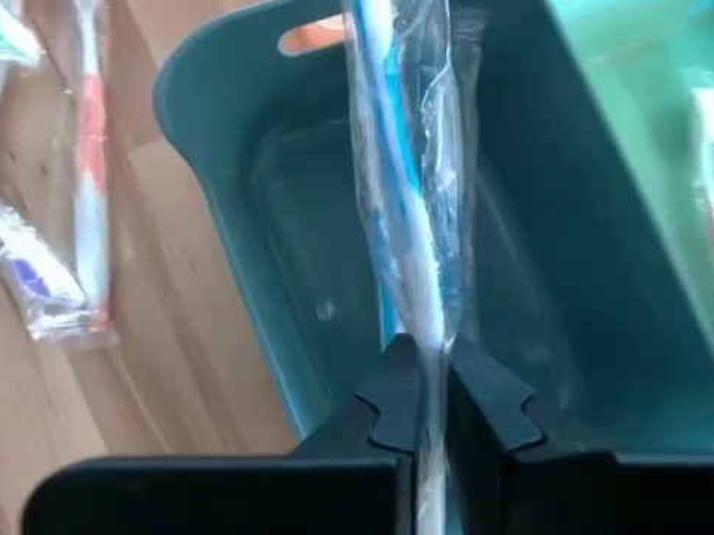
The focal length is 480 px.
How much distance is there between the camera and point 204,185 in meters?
0.178

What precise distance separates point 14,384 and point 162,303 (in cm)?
6.8

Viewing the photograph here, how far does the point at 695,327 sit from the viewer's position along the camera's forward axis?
157mm

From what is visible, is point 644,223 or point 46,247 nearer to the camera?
point 644,223

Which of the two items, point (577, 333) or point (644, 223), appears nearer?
point (644, 223)

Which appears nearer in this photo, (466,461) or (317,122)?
(466,461)

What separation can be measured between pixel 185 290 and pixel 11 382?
0.262 feet

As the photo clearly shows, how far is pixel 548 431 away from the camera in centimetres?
6.1

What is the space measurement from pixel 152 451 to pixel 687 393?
0.215 m

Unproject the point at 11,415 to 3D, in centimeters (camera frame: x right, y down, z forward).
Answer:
(-14.5, 6.2, 21.0)

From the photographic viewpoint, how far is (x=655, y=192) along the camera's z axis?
24.1 centimetres

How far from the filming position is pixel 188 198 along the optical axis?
0.755 ft

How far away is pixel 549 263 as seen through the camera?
0.218 metres

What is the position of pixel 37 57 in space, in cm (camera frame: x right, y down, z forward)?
(-14.2, -9.4, 22.2)

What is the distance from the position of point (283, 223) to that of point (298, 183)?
0.021 m

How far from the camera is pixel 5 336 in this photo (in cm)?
21.5

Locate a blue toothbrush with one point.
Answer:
[406,179]

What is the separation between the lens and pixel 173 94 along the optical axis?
159 mm
